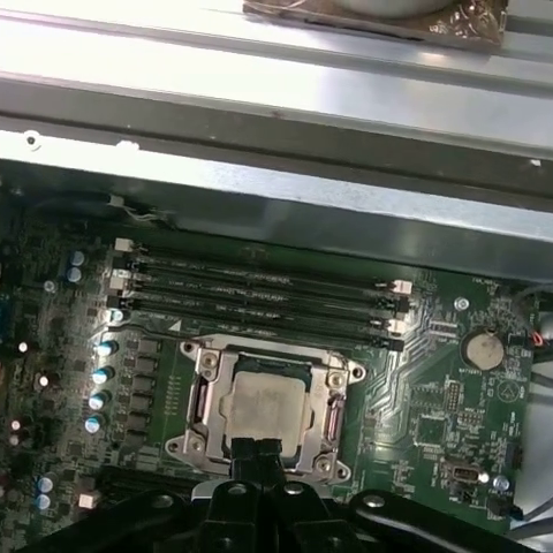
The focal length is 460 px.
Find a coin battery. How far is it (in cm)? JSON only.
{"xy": [484, 348], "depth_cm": 24.6}
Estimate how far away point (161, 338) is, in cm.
25.3
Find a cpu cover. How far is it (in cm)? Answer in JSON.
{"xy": [203, 396], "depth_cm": 24.8}
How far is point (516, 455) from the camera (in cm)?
24.5
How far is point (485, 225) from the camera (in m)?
0.11
